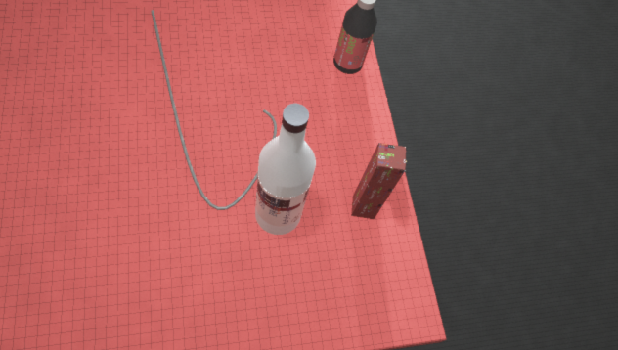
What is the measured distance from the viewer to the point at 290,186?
26.63 inches

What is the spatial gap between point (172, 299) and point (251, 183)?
223mm

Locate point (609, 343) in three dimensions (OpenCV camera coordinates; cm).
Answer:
(100.6, 56.5, 172.0)

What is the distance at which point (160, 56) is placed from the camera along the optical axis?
963mm

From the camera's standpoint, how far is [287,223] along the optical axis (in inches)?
31.55

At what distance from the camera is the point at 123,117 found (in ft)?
2.959

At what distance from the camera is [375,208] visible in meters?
0.834

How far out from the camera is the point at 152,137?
35.12 inches

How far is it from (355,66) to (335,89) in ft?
0.185

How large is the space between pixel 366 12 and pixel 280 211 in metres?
0.375

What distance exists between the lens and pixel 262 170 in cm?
68.0

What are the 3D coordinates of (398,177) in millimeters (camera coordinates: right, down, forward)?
(126, 3, 729)

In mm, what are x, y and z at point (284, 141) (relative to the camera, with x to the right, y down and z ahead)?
(-30, -40, 623)

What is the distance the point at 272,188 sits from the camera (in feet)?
2.268

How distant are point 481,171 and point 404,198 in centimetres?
116.5

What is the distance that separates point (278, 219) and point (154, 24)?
0.476m

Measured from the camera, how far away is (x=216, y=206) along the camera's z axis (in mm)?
845
